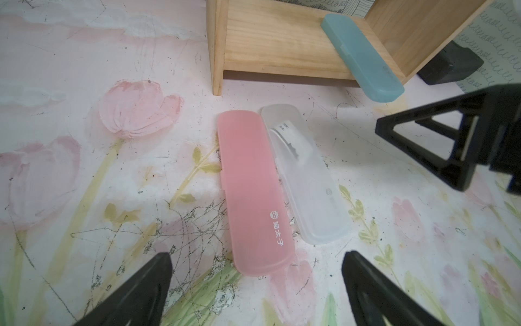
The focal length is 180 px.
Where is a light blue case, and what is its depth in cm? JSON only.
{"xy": [378, 82], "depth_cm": 30.9}
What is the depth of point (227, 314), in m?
0.19
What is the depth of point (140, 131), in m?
0.26
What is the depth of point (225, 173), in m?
0.24
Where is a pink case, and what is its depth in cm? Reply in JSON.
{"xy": [263, 246], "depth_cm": 20.9}
